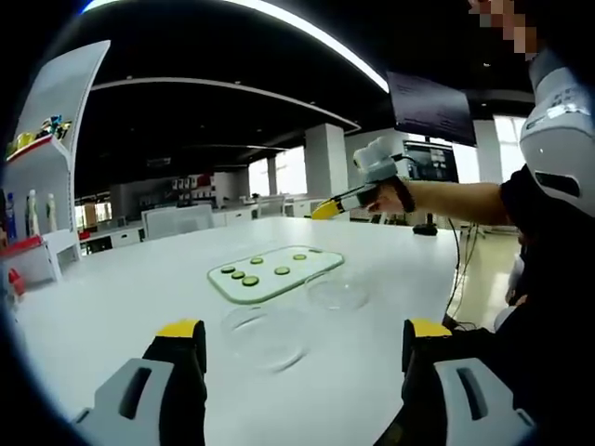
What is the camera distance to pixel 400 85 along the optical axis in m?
0.68

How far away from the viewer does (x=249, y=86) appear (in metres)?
2.42

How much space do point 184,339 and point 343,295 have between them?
265 mm

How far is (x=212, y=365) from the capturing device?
0.15 meters

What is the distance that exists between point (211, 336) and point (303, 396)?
0.14 metres

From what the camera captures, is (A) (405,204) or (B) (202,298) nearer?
(B) (202,298)

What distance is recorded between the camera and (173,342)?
0.07 m

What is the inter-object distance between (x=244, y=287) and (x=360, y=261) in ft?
0.87

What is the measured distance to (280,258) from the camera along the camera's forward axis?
484 millimetres

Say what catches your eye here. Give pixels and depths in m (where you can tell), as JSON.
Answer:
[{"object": "white table", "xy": [121, 307]}, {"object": "green-edged cutting board", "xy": [276, 272], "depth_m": 0.389}]

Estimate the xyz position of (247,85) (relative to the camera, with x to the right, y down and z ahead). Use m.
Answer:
(-0.876, -2.190, 2.386)

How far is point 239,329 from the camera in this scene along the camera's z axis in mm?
222

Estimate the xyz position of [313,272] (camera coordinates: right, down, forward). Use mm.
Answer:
(19, 91, 386)

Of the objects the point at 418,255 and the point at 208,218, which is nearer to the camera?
the point at 418,255

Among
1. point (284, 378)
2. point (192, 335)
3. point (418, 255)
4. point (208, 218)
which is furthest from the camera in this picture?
point (208, 218)

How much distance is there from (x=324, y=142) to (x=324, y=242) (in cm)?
425.8

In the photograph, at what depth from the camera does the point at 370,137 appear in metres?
4.65

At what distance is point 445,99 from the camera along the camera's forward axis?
69.4cm
